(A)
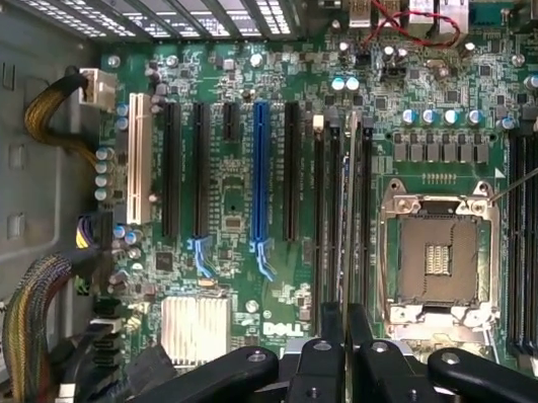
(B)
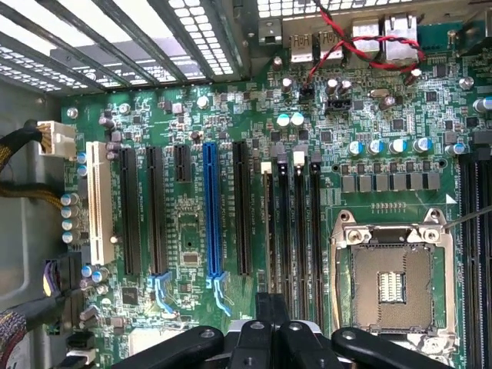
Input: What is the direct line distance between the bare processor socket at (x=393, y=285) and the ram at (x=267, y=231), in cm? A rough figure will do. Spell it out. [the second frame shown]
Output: Nine centimetres.
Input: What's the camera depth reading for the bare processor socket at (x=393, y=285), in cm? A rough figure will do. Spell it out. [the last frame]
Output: Twenty centimetres.
